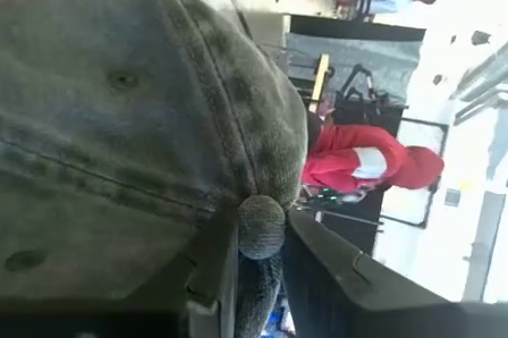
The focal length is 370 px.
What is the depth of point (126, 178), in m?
0.11
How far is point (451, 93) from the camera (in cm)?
354.1
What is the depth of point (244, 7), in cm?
331.7
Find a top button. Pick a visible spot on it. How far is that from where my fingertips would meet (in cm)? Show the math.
Where the fingertips would meet: pixel (250, 224), depth: about 10.9 cm
Top button: pixel (261, 221), depth: about 9.7 cm
Ahead = object depth - fingertip depth = 9.7 - 10.9 = -1.2 cm
Right of the fingertips: about 0.2 cm
Down from the fingertips: about -0.3 cm
Total distance = sqrt(ahead^2 + right^2 + down^2) = sqrt((-1.2)^2 + 0.2^2 + (-0.3)^2) = 1.3 cm
